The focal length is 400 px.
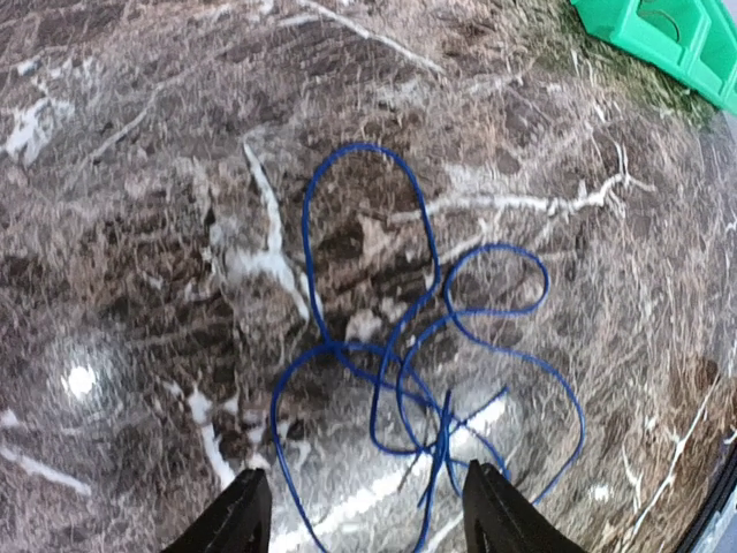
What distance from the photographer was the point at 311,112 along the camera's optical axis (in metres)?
0.152

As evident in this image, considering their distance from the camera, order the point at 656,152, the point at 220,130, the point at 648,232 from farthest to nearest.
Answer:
the point at 656,152 > the point at 648,232 > the point at 220,130

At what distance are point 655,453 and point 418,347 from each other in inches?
8.67

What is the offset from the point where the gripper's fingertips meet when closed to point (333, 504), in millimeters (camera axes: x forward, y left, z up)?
(44, 13, -34)

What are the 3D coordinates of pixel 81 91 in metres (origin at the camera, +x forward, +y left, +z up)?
(0.120, 0.113, 0.075)

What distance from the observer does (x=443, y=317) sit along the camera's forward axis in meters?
0.161

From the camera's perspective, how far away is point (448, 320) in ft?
0.530

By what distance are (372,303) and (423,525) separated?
10.1cm

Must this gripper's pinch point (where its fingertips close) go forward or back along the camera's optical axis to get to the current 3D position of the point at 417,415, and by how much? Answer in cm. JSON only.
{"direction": "forward", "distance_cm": 6.0}

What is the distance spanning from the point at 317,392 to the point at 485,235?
100mm

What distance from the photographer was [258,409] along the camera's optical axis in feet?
0.435

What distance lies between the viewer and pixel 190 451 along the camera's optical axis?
4.83 inches

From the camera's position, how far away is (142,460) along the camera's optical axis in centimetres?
11.6

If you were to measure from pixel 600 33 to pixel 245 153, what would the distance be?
0.282 meters

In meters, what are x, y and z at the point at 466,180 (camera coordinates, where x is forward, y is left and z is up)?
(0.172, -0.049, 0.045)

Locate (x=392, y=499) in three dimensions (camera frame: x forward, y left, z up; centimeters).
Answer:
(14.5, -1.3, -9.1)

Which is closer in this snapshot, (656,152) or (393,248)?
(393,248)

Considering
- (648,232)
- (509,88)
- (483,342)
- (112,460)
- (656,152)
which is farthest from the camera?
(656,152)

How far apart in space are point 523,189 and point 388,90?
82mm

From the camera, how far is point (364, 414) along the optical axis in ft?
0.477

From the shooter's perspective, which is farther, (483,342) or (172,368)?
(483,342)

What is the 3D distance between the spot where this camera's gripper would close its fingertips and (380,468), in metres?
0.057

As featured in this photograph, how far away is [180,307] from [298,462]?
7.1 centimetres

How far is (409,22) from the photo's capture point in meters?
0.175

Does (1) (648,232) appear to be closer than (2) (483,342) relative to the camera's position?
No

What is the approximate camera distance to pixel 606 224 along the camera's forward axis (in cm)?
20.6

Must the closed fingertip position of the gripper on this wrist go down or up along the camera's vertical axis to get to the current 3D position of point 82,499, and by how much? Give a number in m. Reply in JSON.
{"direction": "down", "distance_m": 0.028}
